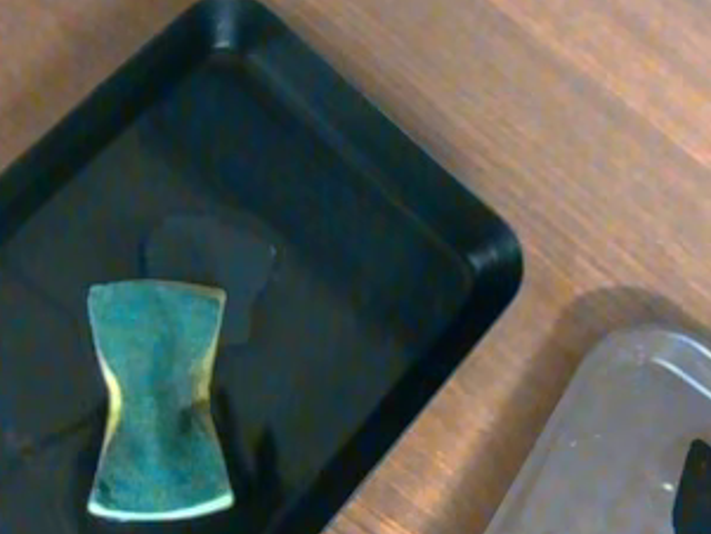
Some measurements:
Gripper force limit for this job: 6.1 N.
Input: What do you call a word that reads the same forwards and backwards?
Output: It is called a palindrome.
Input: what is distance of the black tray at pixel (329,192) to the camera
Output: 0.363 meters.
Input: Would you say the green sponge at pixel (159,395) is behind the point at pixel (683,502), depth-wise, from the camera's view? True or false?
Output: True
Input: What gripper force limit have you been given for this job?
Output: The gripper force limit is 6.1 N.
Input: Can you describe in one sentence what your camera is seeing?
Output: A green sponge with yellowish edges lies in a black tray on a wooden surface, with part of a translucent greyish object at the lower right.
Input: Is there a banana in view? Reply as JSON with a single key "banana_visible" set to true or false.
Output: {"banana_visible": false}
